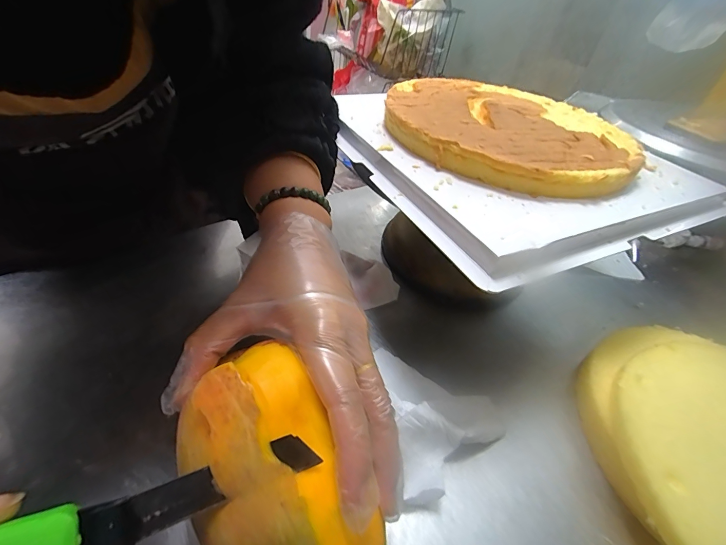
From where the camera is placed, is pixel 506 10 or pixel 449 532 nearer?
pixel 449 532

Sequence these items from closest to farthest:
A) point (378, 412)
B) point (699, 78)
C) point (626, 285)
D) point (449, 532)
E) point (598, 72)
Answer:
point (378, 412)
point (449, 532)
point (626, 285)
point (699, 78)
point (598, 72)

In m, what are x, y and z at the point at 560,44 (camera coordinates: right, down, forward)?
(0.536, -0.625, 1.001)

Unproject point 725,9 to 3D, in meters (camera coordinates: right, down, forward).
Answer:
(0.633, -0.463, 0.656)

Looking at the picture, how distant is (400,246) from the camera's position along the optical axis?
45.4cm

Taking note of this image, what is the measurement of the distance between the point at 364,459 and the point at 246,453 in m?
0.06

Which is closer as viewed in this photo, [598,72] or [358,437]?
[358,437]

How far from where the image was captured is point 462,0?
3.596 ft

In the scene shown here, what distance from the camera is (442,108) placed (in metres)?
0.35

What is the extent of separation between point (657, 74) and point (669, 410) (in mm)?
822

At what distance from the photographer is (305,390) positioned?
0.19 metres

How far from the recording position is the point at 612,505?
11.16 inches

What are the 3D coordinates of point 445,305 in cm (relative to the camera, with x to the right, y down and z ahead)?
(9.1, 3.7, 41.2)

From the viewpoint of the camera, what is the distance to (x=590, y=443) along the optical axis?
0.31 meters

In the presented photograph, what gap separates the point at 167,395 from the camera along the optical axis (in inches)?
8.05

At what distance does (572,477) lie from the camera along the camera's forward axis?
29.3cm

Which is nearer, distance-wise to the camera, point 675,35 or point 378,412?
point 378,412

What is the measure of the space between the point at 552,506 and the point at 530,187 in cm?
23.8

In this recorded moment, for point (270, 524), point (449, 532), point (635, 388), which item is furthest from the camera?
point (635, 388)

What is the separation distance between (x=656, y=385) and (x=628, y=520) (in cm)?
10.9

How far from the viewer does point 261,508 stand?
163 mm

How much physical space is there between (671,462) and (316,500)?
26.2 centimetres

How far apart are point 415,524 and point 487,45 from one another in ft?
4.13
